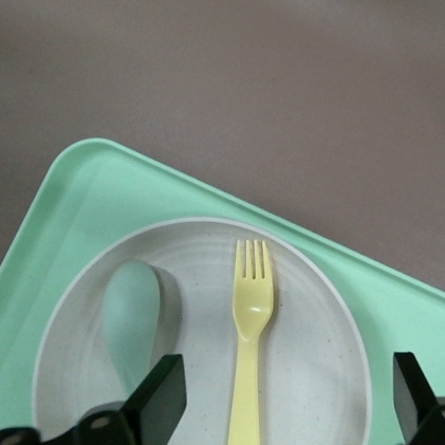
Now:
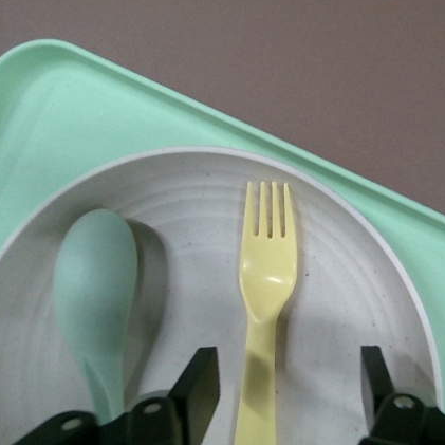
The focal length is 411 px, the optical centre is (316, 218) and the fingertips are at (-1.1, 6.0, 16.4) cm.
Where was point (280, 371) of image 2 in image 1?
[262, 376]
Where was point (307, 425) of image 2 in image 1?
[282, 416]
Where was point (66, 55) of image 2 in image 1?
[107, 147]
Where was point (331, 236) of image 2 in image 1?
[297, 277]
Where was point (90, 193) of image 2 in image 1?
[126, 249]
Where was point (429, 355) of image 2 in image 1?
[362, 362]
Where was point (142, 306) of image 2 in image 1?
[163, 329]
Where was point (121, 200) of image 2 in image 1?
[148, 253]
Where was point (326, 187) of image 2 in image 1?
[289, 245]
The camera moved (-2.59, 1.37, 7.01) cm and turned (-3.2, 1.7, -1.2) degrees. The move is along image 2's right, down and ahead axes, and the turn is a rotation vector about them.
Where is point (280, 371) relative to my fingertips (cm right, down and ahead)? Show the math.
In image 1: (262, 376)
Lens distortion: small
Without the rotation = (262, 376) rotated by (3.2, -1.7, 1.2) degrees = (248, 350)
Shift in x = 248 - 280 = -32 px
Pixels from centre = 248 - 316 = -68 px
Depth = (focal length * move right - pixels from centre * move ahead) / shift = (411 * (-2.59) - (-68) * 7.01) / (-32) = (-1064.49 - (-476.68)) / (-32) = -587.81 / (-32) = 18.4 cm
Right of the camera = (x - centre x) * depth / focal length = (280 - 316) * 18.4 / 411 = -1.6 cm
Down from the camera = (y - centre y) * depth / focal length = (371 - 218) * 18.4 / 411 = 6.8 cm
From the fingertips = (right, down, depth) - fingertips = (-1.6, 6.8, 18.4) - (-1.1, 6.0, 16.4) = (-0.5, 0.8, 2.0) cm
Between the fingers? no
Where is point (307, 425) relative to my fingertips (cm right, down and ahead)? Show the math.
In image 1: (282, 416)
Lens distortion: small
Without the rotation = (282, 416) rotated by (3.2, -1.7, 1.2) degrees = (267, 388)
Shift in x = 267 - 307 = -40 px
Pixels from centre = 267 - 316 = -49 px
Depth = (focal length * move right - pixels from centre * move ahead) / shift = (411 * (-2.59) - (-49) * 7.01) / (-40) = (-1064.49 - (-343.49)) / (-40) = -721 / (-40) = 18.0 cm
Right of the camera = (x - centre x) * depth / focal length = (307 - 316) * 18.0 / 411 = -0.4 cm
Down from the camera = (y - centre y) * depth / focal length = (425 - 218) * 18.0 / 411 = 9.1 cm
From the fingertips = (right, down, depth) - fingertips = (-0.4, 9.1, 18.0) - (-1.1, 6.0, 16.4) = (0.7, 3.1, 1.6) cm
Between the fingers? no
